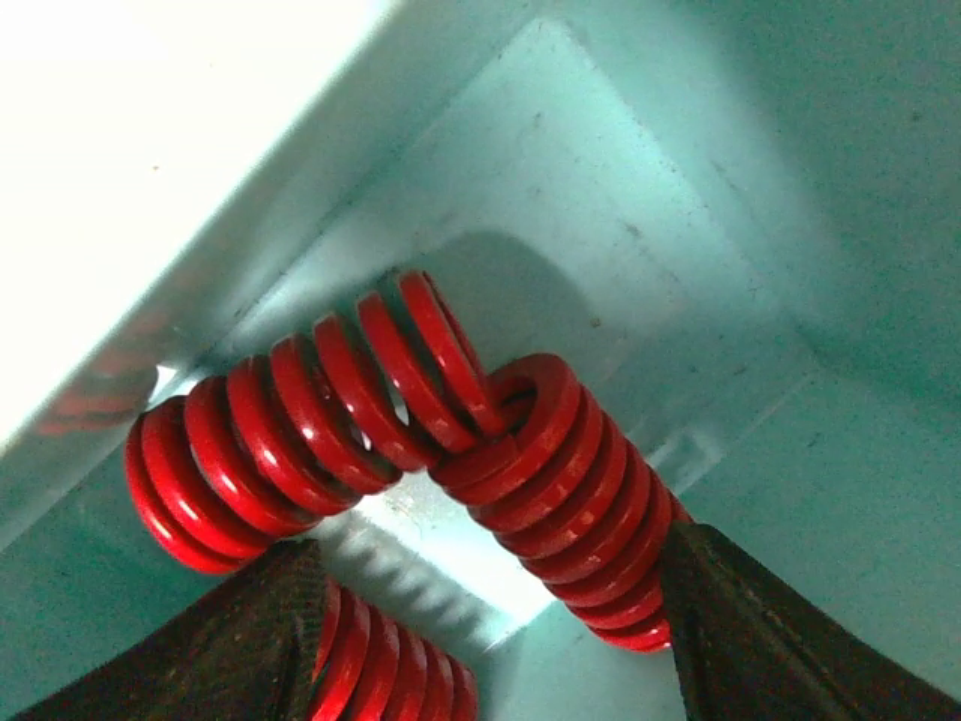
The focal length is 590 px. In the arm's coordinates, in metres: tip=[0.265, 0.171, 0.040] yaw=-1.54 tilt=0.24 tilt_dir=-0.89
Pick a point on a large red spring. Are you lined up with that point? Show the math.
Large red spring: at (272, 446)
Where the gripper would land: (460, 484)
Gap right in the picture ≈ -0.029 m
Gap up in the picture ≈ 0.025 m
Picture right, in the arm's axes = (cos(yaw), sin(yaw)) = (cos(-1.54), sin(-1.54)) = (0.031, -1.000)
Picture up, in the arm's axes = (-sin(yaw), cos(yaw)) = (1.000, 0.031)
Move = gap right × picture right + gap up × picture up = -0.029 × (0.031, -1.000) + 0.025 × (1.000, 0.031) = (0.024, 0.030) m
New position = tip + move = (0.265, 0.171) + (0.024, 0.030) = (0.289, 0.201) m
Length of the move = √(0.024² + 0.030²) = 0.038 m
Lined up (within 0.02 m)? 0.038 ≥ 0.02, so no
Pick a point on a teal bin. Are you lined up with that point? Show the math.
Teal bin: at (695, 199)
Where the gripper would land: (460, 484)
Gap right in the picture ≈ 0.044 m
Gap up in the picture ≈ 0.055 m
Picture right, in the arm's axes = (cos(yaw), sin(yaw)) = (cos(-1.54), sin(-1.54)) = (0.031, -1.000)
Picture up, in the arm's axes = (-sin(yaw), cos(yaw)) = (1.000, 0.031)
Move = gap right × picture right + gap up × picture up = 0.044 × (0.031, -1.000) + 0.055 × (1.000, 0.031) = (0.056, -0.042) m
New position = tip + move = (0.265, 0.171) + (0.056, -0.042) = (0.321, 0.129) m
Length of the move = √(0.056² + (-0.042)²) = 0.070 m
Lined up (within 0.02 m)? 0.070 ≥ 0.02, so no
